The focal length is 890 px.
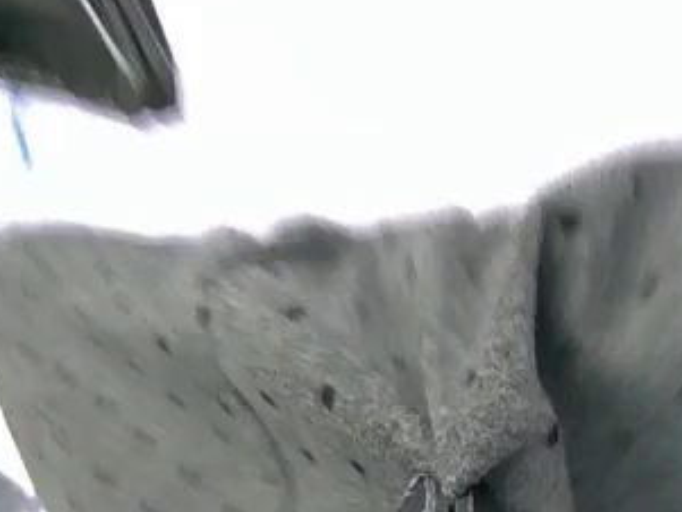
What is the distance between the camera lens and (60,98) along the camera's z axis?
0.25 metres

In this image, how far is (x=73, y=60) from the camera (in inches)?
9.52

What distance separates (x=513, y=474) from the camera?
0.427 ft

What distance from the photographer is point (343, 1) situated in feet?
2.33
